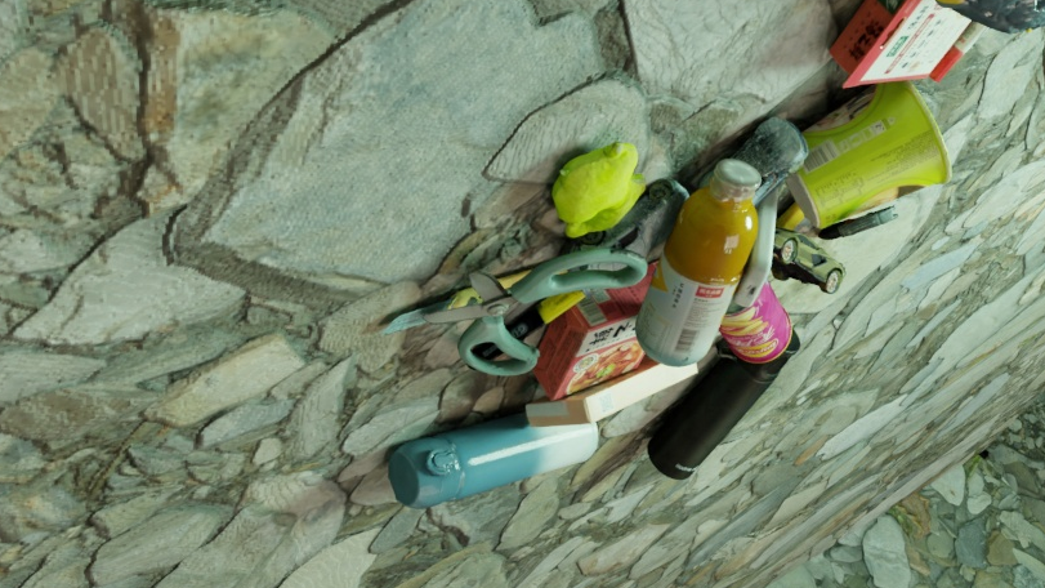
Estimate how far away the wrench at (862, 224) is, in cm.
113.1
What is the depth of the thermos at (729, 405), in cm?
140.2
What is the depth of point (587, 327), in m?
1.047
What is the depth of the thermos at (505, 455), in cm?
110.8
